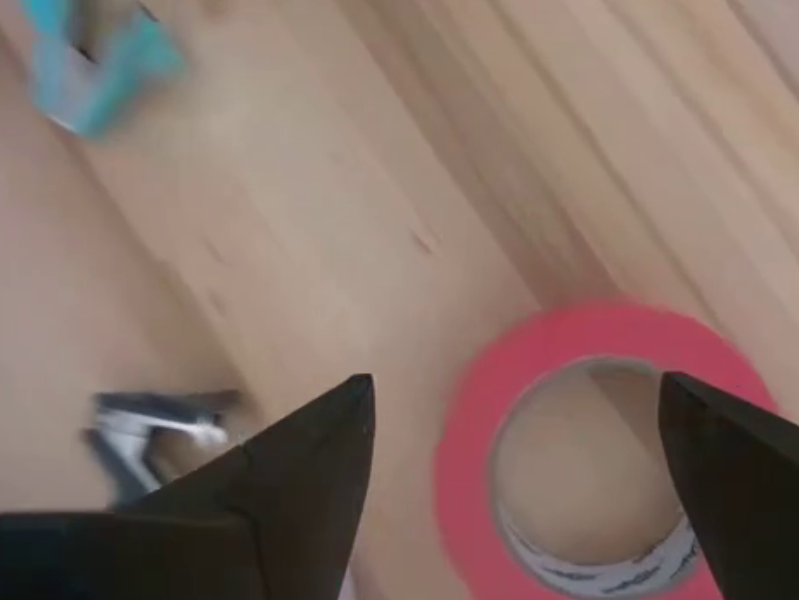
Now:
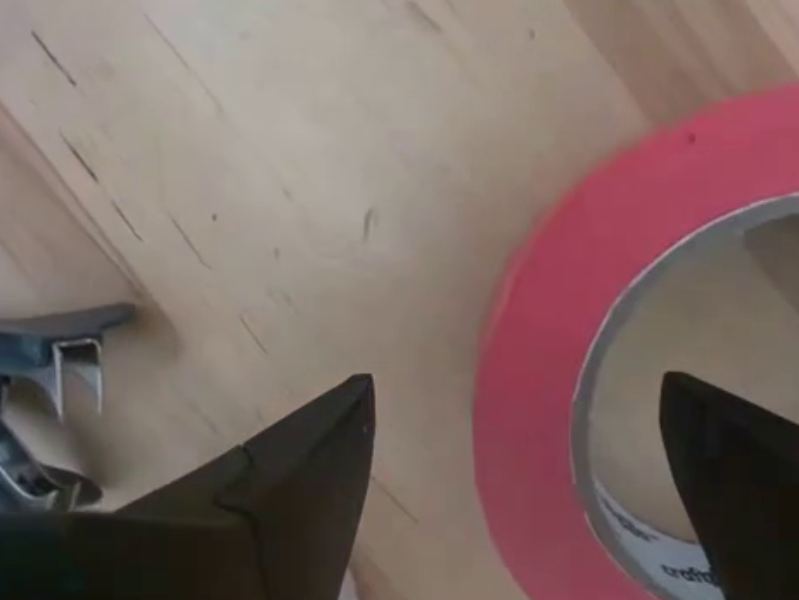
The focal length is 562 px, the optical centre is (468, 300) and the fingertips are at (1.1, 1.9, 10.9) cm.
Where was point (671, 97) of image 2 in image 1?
[554, 296]
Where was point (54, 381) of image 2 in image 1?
[206, 433]
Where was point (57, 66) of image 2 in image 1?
[213, 252]
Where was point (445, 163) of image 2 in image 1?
[427, 324]
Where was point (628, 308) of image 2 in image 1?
[523, 403]
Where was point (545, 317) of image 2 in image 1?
[478, 405]
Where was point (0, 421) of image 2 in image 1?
[153, 458]
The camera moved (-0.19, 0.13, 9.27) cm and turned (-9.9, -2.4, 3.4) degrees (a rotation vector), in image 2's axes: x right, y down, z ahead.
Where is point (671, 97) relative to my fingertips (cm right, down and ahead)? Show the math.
In image 1: (554, 296)
Lens distortion: small
Without the rotation = (554, 296) rotated by (9.9, 2.4, -3.4) degrees = (577, 191)
Parallax in x = 577 - 671 = -94 px
Pixels from centre = 577 - 468 = 109 px
Depth = (focal length × move right - pixels from centre × move ahead) / parallax = (562 × (-0.19) - 109 × 9.27) / (-94) = (-106.78 - 1010.43) / (-94) = -1117.21 / (-94) = 11.9 cm
Right of the camera = (x - centre x) × depth / focal length = (671 - 468) × 11.9 / 562 = 4.3 cm
Down from the camera = (y - centre y) × depth / focal length = (97 - 300) × 11.9 / 562 = -4.3 cm
From the fingertips = (right, down, depth) - fingertips = (4.3, -4.3, 11.9) - (1.1, 1.9, 10.9) = (3.2, -6.2, 1.0) cm
Between the fingers? no
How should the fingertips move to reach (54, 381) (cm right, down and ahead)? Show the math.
In image 1: (206, 433)
Lens distortion: small
Without the rotation = (206, 433) rotated by (9.9, 2.4, -3.4) degrees = (246, 346)
Parallax in x = 246 - 54 = 192 px
Pixels from centre = 246 - 468 = -222 px
Depth = (focal length × move right - pixels from centre × move ahead) / parallax = (562 × (-0.19) - (-222) × 9.27) / 192 = (-106.78 - (-2057.94)) / 192 = 1951.16 / 192 = 10.2 cm
Right of the camera = (x - centre x) × depth / focal length = (54 - 468) × 10.2 / 562 = -7.5 cm
Down from the camera = (y - centre y) × depth / focal length = (381 - 300) × 10.2 / 562 = 1.5 cm
From the fingertips = (right, down, depth) - fingertips = (-7.5, 1.5, 10.2) - (1.1, 1.9, 10.9) = (-8.6, -0.4, -0.7) cm
Between the fingers? no
